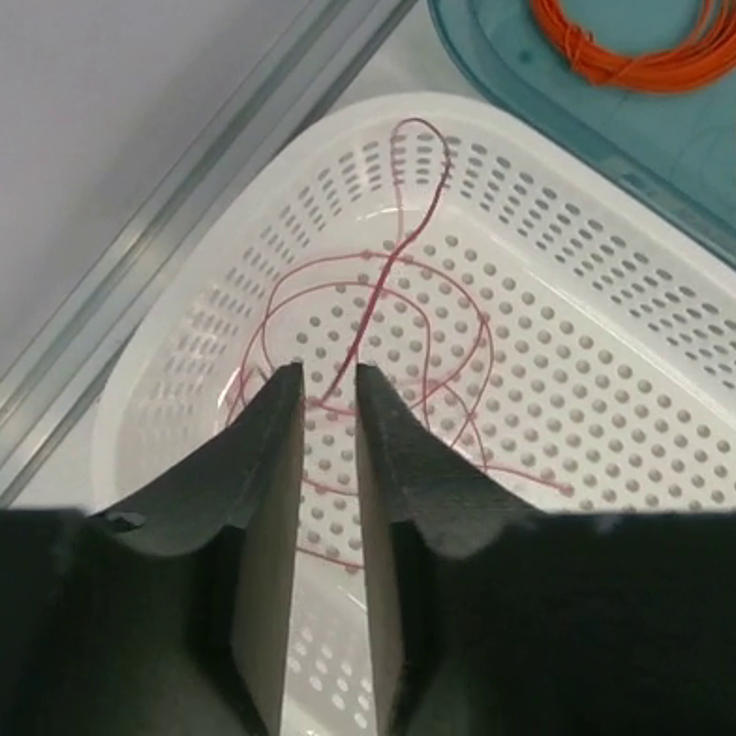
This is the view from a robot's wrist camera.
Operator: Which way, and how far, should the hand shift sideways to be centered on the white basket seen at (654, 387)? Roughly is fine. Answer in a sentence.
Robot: The left/right gap between the gripper fingers and the white basket seen at (654, 387) measures 0.17 m right.
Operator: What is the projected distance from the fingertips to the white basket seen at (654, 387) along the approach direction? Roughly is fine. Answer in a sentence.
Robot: The white basket seen at (654, 387) lies ahead of the gripper tips, along the gripper axis, by 0.11 m.
